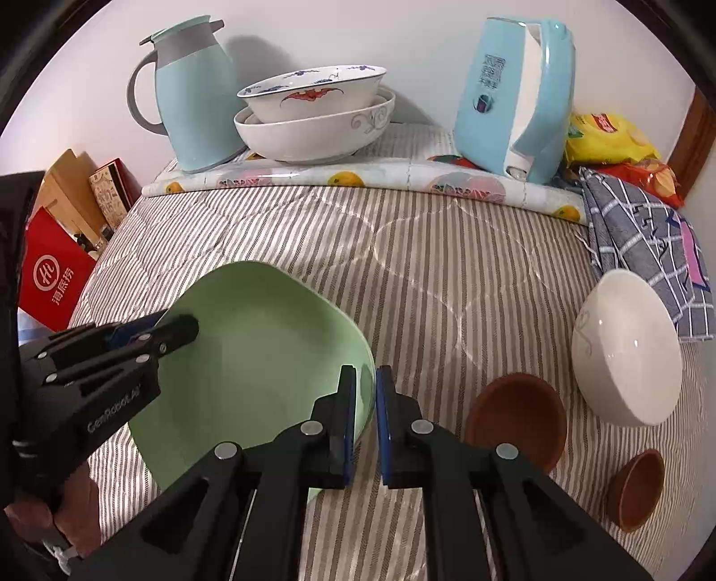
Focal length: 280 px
Is the gap between the camera and point [471, 237] smaller than 4.5 inches? Answer: No.
Which one is more in the foreground, point [217, 388] or point [293, 172]? Answer: Point [217, 388].
Distance, point [293, 172] to point [455, 333]? Roughly is fine. Spell it out. Answer: Nine inches.
Report the depth difference of point [436, 193] with respect to point [392, 406]. Roughly is fine. Spell it out. Answer: Seven inches.
For this image, determine the depth of point [503, 332]. Roughly is fine. Spell it out. Answer: Eight inches.
Tell me how far into the scene point [455, 333] sits, measured from the camera. Roughly is fine. Spell it out. Answer: Eight inches.
